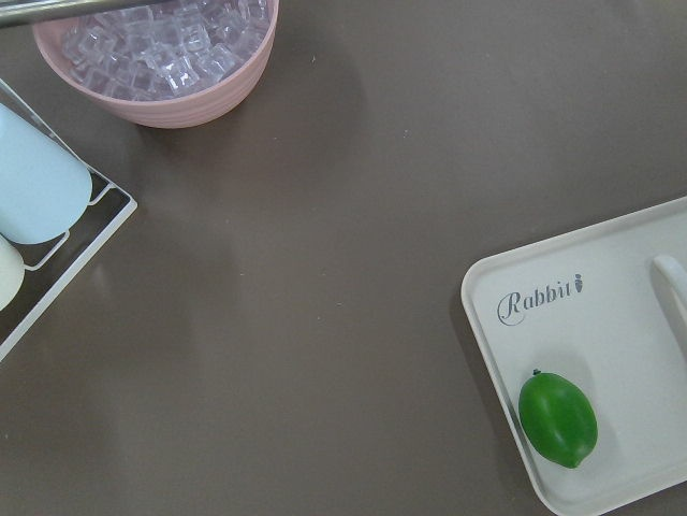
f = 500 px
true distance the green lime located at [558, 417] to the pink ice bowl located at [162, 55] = 0.442 m
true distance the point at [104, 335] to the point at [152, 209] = 0.119 m
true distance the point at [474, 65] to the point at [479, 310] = 0.256 m
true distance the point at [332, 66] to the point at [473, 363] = 0.321 m
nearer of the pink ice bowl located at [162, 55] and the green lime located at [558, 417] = the green lime
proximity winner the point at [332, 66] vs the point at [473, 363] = the point at [473, 363]
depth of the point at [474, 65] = 0.514 m
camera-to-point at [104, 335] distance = 0.423 m
